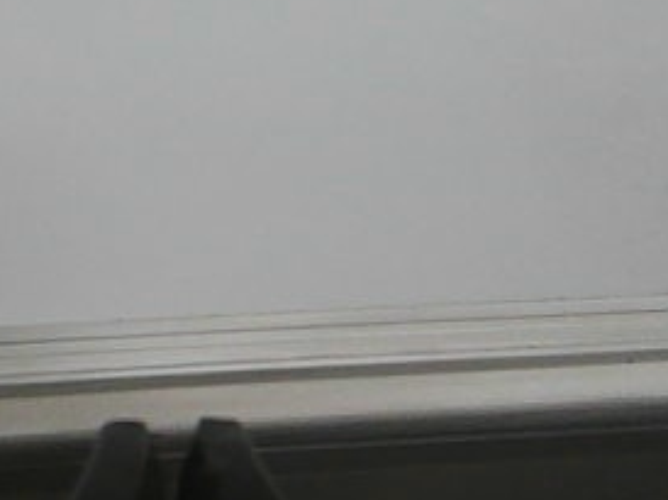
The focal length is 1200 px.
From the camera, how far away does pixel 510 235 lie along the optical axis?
0.201 m

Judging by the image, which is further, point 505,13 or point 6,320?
point 505,13

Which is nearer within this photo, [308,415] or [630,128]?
[308,415]

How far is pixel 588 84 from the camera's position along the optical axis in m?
0.206

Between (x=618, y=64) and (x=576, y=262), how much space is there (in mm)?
34

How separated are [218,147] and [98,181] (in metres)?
0.020

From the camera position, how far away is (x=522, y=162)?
0.664 feet

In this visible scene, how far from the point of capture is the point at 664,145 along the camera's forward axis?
20.8 centimetres

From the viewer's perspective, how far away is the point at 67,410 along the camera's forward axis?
18.0 cm

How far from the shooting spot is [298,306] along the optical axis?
0.631 ft

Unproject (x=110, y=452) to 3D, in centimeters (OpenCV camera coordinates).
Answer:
(-1.9, 1.7, 10.3)

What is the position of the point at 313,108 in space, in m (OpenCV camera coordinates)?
(-0.003, -0.023, 0.196)

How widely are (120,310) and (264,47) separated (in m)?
0.049

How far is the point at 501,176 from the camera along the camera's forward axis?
0.661ft

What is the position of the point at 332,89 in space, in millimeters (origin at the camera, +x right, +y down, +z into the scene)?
(0, -26, 197)

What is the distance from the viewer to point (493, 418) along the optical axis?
0.193 metres

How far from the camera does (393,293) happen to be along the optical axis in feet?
0.641

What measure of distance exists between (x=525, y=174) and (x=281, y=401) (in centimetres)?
5.5

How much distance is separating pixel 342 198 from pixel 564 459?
0.052 m
